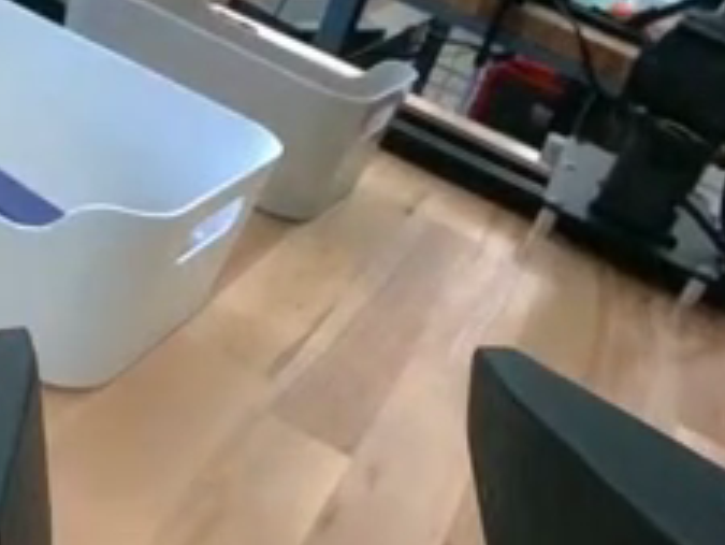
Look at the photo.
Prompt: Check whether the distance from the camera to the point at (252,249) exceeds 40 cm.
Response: Yes

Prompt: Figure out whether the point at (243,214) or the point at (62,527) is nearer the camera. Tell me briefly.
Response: Going with the point at (62,527).

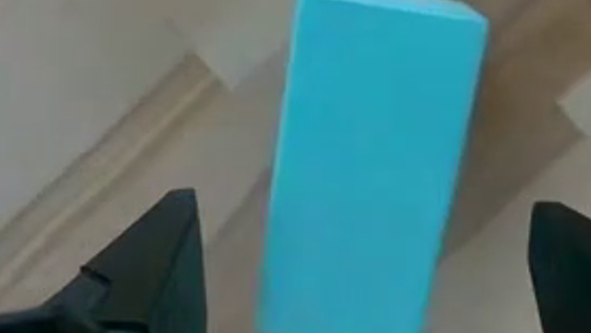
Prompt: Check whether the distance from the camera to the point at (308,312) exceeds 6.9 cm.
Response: Yes

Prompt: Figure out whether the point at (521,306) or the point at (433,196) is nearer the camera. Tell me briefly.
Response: Going with the point at (433,196).

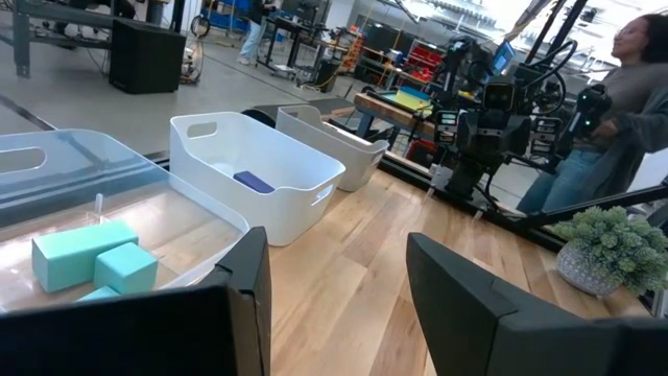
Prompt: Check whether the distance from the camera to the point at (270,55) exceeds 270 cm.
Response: Yes

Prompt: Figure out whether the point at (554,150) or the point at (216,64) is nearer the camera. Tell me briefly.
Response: Going with the point at (554,150).

